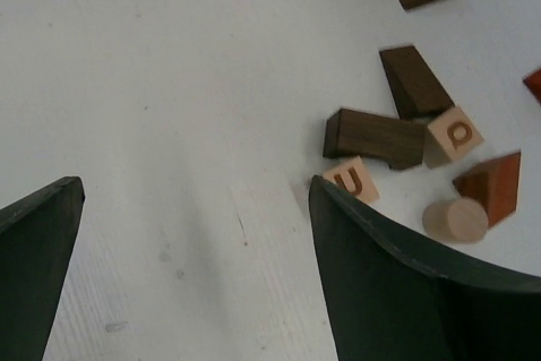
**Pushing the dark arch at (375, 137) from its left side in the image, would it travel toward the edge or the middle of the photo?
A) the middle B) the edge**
B

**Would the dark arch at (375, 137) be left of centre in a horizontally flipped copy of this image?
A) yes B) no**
A

